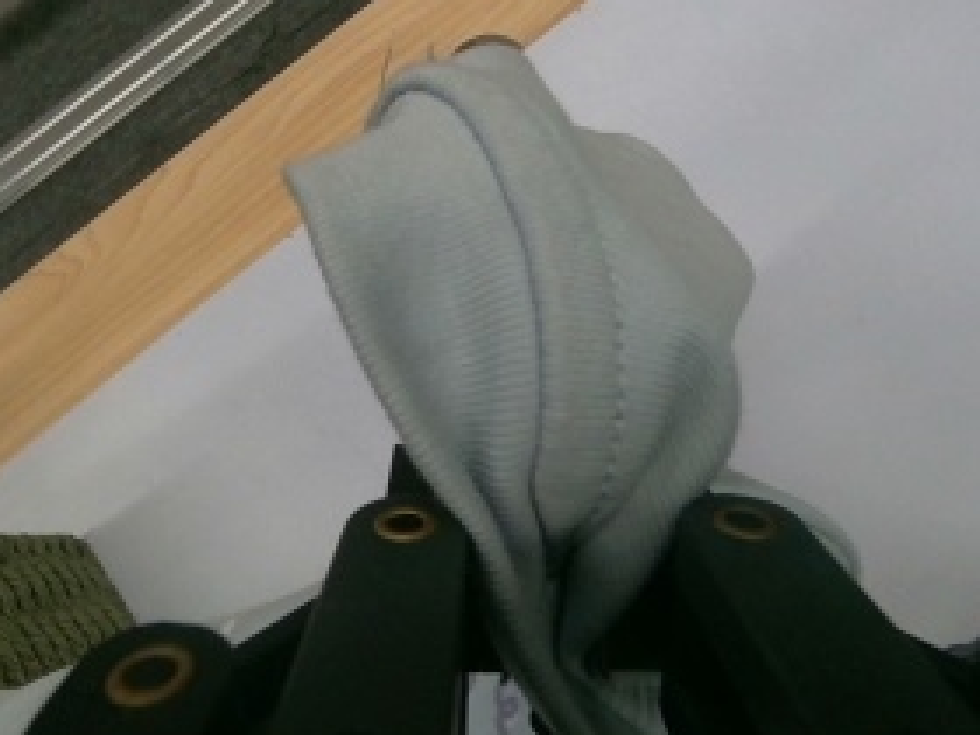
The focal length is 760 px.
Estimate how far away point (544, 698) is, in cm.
8.4
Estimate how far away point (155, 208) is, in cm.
43.9
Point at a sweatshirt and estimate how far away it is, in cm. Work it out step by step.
Position in the image: (565, 397)
Edge pixels: (427, 478), (734, 332)
Size in pixels = sqrt((734 - 427)^2 + (478 - 332)^2) = 340 px
Physical size: about 3.7 cm
Depth = focal length * physical size / size in pixels = 760 * 3.7 / 340 = 8.3 cm
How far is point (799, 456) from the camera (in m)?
0.350
